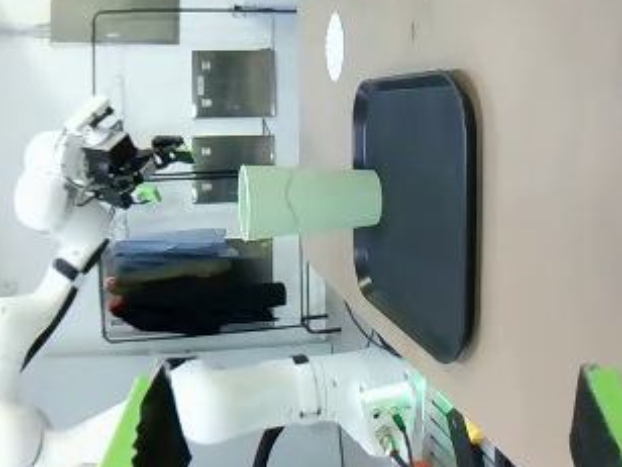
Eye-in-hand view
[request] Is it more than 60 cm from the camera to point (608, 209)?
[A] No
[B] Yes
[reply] [A]
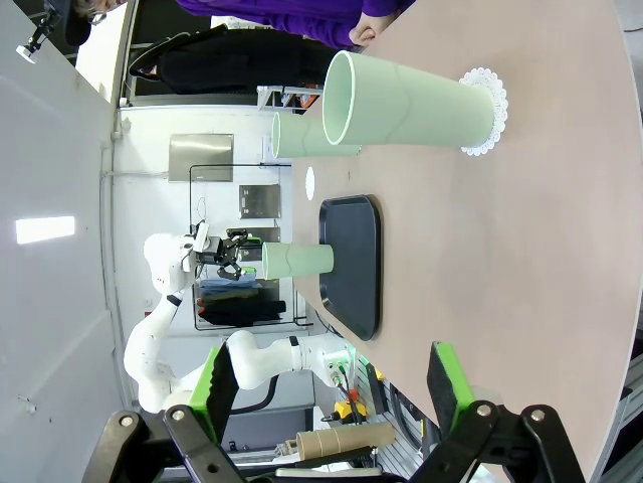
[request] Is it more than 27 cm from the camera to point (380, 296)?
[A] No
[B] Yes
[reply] [B]
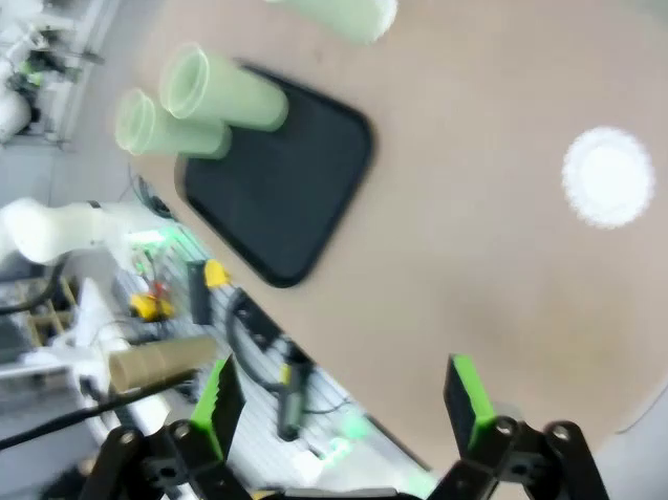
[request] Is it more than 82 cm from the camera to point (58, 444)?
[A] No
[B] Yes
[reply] [B]
